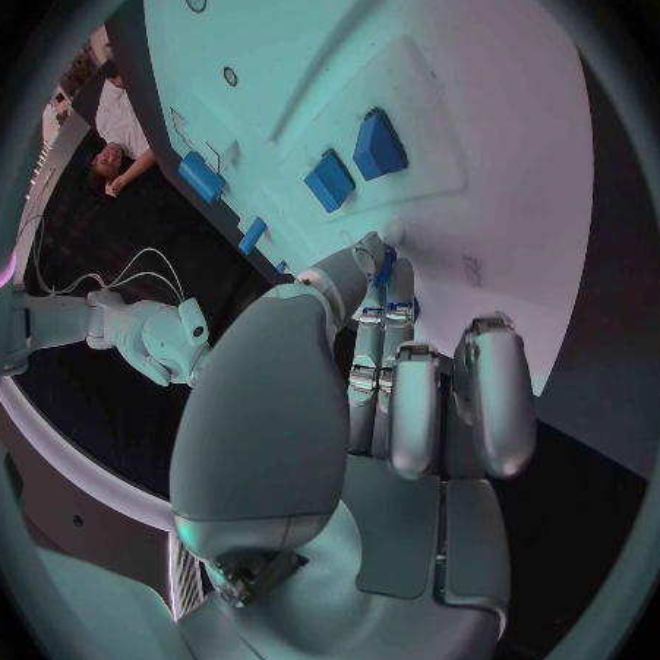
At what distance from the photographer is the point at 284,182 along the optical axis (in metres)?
0.149

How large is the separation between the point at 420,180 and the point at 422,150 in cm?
1.3

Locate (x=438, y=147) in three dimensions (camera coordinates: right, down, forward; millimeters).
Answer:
(41, -56, 57)

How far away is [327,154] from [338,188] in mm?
16

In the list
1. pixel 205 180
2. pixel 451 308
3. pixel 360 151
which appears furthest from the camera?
pixel 205 180

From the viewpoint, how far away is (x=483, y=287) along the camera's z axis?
9.8 cm

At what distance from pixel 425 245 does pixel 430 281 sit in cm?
3.0

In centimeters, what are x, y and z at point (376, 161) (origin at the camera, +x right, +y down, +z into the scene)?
(1.7, -5.0, 6.3)

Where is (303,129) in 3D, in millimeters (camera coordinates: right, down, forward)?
(-16, -94, 95)

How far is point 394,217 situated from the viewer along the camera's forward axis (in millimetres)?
109

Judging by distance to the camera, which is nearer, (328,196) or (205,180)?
(328,196)

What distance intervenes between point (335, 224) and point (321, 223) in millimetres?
17

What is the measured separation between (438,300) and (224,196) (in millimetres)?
320

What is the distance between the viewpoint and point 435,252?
107 mm

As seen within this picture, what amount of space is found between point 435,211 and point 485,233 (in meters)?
0.026

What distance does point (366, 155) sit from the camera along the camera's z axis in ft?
0.205

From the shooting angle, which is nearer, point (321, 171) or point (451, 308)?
point (321, 171)

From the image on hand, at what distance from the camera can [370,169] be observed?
6.6 centimetres

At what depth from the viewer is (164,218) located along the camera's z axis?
763 millimetres

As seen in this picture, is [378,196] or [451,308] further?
[451,308]

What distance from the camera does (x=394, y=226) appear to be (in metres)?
0.114

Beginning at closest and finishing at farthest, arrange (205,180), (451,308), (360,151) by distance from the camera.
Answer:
(360,151) → (451,308) → (205,180)

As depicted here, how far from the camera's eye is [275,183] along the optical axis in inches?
6.27
